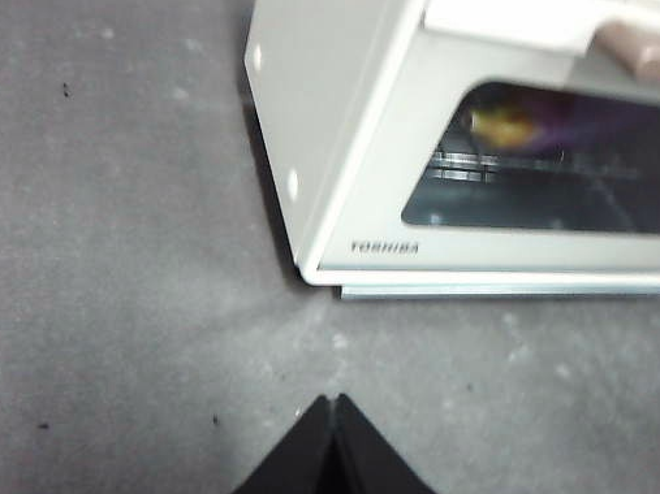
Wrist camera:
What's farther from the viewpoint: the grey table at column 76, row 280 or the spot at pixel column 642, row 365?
The spot at pixel column 642, row 365
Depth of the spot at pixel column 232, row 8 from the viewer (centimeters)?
57 centimeters
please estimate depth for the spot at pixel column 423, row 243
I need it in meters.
0.32 meters
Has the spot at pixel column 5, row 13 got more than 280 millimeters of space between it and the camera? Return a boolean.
True
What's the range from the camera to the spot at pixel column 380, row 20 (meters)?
0.23 meters
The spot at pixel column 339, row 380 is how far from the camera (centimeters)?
32 centimeters
